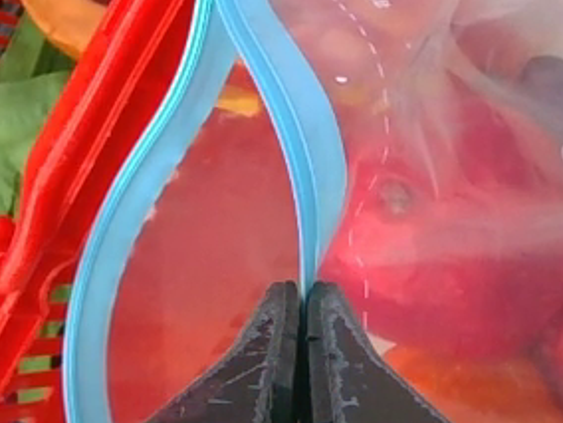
the surface at (48, 368) or the surface at (296, 294) in front ... surface at (296, 294)
the surface at (268, 402) depth (centimeters) ... 9.3
the surface at (74, 147) distance from viewpoint (centimeters) ... 22.5
greater camera distance (the surface at (52, 20), the surface at (219, 66)) ... surface at (52, 20)
the surface at (62, 108) observed depth (centimeters) ... 22.8
